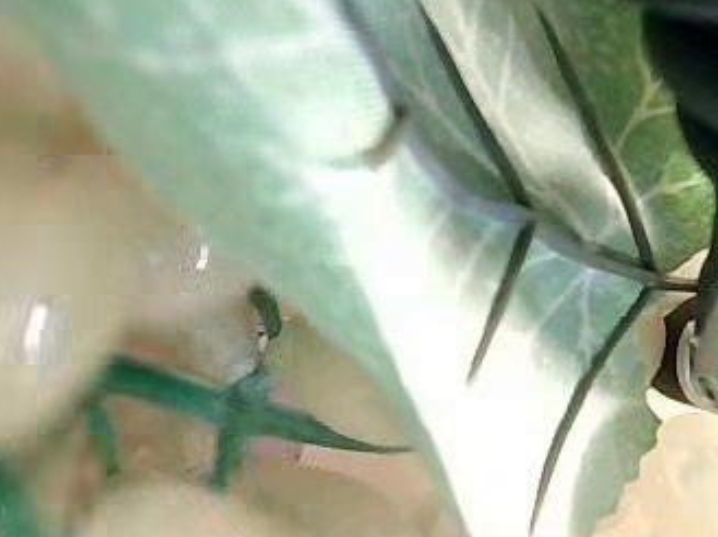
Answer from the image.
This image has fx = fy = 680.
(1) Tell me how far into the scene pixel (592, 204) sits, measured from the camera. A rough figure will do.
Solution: 3 inches.
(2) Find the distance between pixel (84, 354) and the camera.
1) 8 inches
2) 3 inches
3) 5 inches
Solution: 2
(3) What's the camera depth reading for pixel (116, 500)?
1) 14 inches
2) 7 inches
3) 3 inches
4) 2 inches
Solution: 3
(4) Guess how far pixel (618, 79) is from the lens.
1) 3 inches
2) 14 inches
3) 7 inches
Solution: 1
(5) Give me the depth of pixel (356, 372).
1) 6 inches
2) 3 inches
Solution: 2
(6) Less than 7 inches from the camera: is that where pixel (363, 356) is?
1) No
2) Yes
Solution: 2
